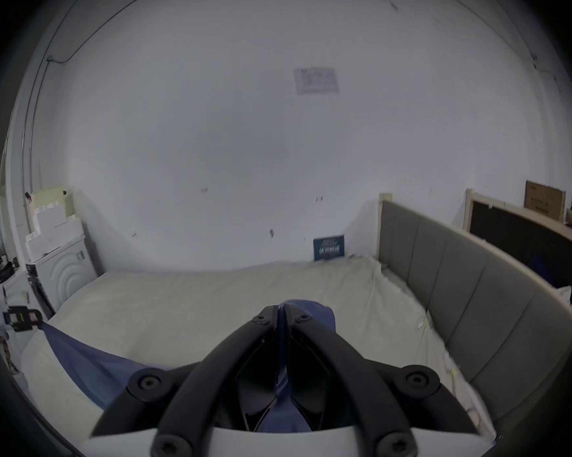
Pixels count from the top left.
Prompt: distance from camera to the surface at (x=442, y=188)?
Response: 902 mm

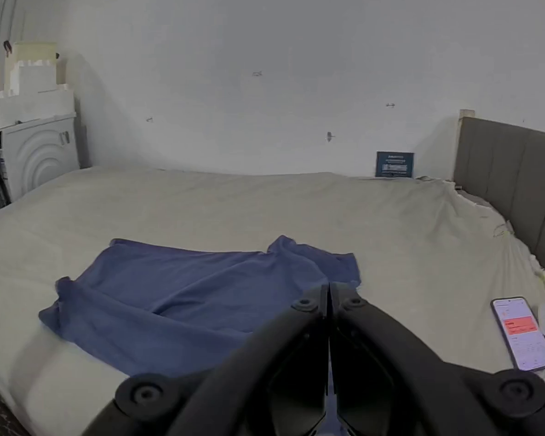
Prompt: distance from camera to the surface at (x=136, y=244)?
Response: 638 mm

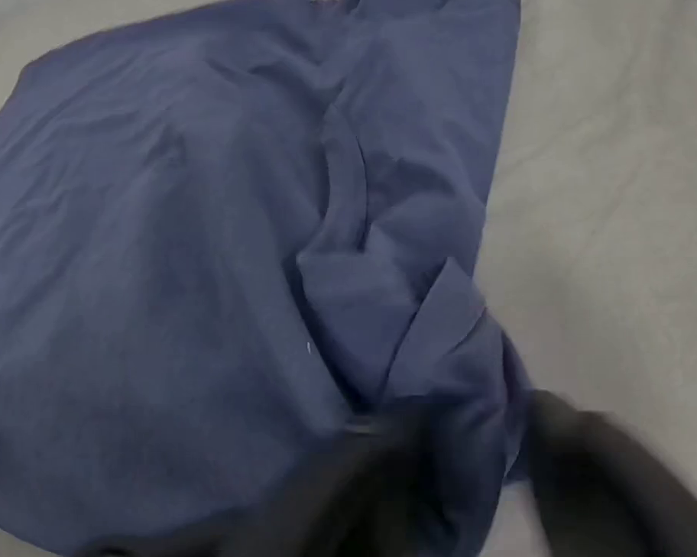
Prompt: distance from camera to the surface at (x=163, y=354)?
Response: 181 mm

